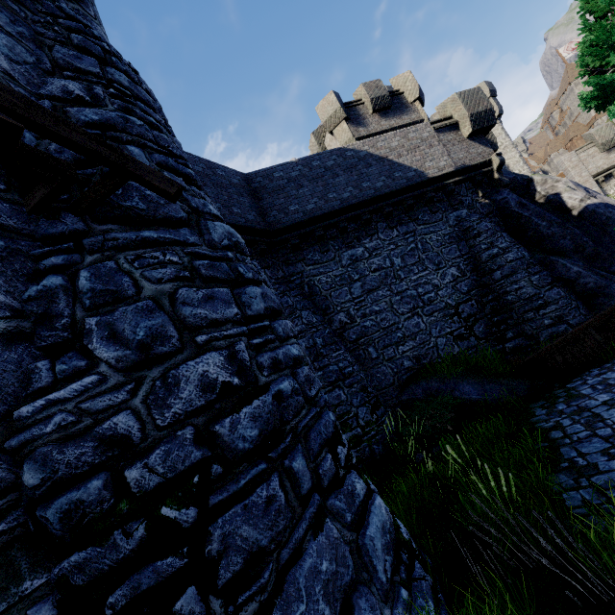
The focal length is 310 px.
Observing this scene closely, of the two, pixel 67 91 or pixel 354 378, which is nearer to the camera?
pixel 67 91

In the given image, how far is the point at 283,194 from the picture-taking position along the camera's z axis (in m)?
11.5

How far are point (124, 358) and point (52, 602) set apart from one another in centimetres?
153

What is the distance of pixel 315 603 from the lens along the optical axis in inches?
93.9

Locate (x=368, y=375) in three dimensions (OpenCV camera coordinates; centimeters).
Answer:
(212, 236, 1070)

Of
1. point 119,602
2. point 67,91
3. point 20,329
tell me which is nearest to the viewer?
point 119,602

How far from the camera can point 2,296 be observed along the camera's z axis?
7.90ft

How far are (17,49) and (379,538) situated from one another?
7.06 metres

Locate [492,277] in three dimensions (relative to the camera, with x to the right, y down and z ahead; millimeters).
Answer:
(7059, -1155, 11734)

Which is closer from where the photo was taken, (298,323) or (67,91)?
(67,91)

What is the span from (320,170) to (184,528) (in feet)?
39.4

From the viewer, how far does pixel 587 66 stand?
1014 centimetres

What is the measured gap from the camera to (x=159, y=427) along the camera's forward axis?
2.39m

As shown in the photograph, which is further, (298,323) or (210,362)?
(298,323)

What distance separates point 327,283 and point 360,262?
5.23 feet

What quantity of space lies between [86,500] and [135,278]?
1783 millimetres

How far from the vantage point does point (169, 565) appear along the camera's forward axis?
214 centimetres

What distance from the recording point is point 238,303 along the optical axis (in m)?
3.62

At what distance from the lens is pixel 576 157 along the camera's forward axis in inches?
989

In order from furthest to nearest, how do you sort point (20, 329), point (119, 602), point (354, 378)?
point (354, 378) → point (20, 329) → point (119, 602)

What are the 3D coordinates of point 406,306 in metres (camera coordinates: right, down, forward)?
(3.72, -0.05, 11.51)

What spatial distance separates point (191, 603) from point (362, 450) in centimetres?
689

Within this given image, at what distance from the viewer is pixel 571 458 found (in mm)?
4926
